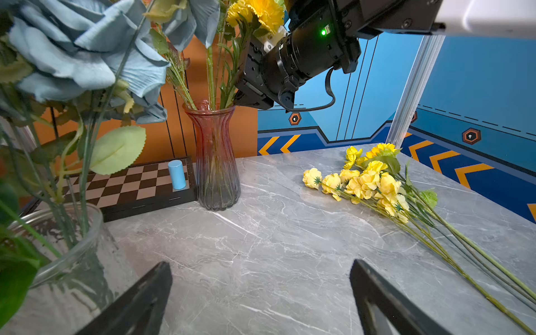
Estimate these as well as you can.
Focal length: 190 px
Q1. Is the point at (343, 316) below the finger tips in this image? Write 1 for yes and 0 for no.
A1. 1

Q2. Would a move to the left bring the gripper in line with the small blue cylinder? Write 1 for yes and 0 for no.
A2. 1

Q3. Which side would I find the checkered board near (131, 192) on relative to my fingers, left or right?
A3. left

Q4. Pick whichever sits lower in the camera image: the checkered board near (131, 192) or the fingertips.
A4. the fingertips

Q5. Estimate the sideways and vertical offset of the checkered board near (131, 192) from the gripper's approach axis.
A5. 11.5 inches left, 6.0 inches down

